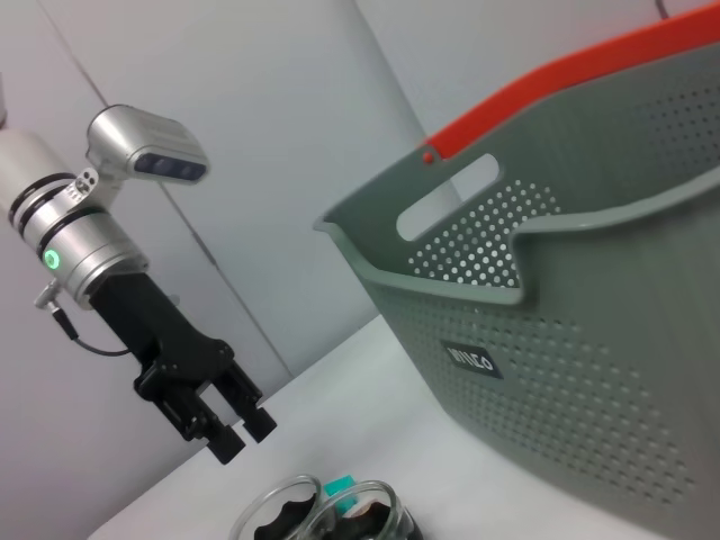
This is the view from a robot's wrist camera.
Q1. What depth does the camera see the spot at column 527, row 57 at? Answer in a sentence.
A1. The estimated depth of the spot at column 527, row 57 from the camera is 60.6 cm.

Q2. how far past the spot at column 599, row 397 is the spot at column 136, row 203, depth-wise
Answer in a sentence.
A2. Relative to the spot at column 599, row 397, the spot at column 136, row 203 is further back by 44.3 cm.

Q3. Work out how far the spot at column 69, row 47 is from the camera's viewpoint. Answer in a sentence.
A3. The depth of the spot at column 69, row 47 is 69.9 cm.

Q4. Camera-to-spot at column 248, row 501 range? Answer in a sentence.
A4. The z-distance from the camera to the spot at column 248, row 501 is 62.0 cm.

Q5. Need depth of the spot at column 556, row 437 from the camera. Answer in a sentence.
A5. Looking through the camera, the spot at column 556, row 437 is about 36.8 cm away.

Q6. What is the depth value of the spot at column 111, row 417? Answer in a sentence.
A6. The z-distance from the camera to the spot at column 111, row 417 is 76.8 cm.

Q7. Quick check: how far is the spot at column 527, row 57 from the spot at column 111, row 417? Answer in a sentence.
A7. The straight-line distance between the spot at column 527, row 57 and the spot at column 111, row 417 is 57.6 cm.

